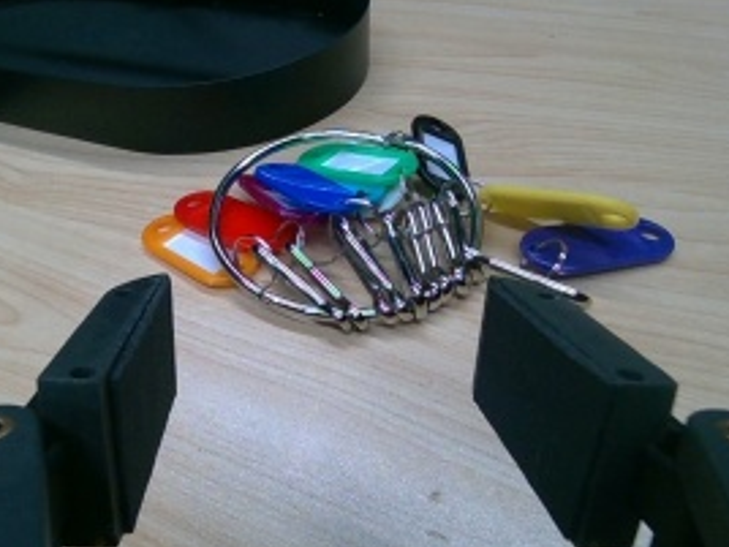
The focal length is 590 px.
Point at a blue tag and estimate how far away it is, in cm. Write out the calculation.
Position in the image: (567, 251)
Edge pixels: (523, 253), (673, 243)
Apparent size = √((673 - 523)² + (253 - 243)²) = 150 px
True size ≈ 4.6 cm
Depth = focal length · true size / apparent size = 590 · 4.6 / 150 = 18.1 cm
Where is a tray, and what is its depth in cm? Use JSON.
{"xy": [167, 63], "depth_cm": 30.7}
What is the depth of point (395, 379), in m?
0.158
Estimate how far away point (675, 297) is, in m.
0.169
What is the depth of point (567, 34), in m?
0.293
